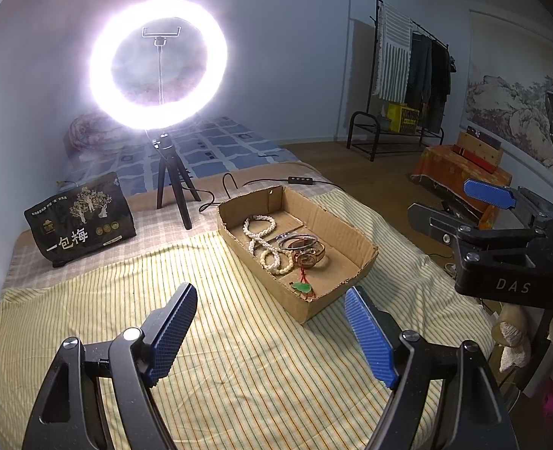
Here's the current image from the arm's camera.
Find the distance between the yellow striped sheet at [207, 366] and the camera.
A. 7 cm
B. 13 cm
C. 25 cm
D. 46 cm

C

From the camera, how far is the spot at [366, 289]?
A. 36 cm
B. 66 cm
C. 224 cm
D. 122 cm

A

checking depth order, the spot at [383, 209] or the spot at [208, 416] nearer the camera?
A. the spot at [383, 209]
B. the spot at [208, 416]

B

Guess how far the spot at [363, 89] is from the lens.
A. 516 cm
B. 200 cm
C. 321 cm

B

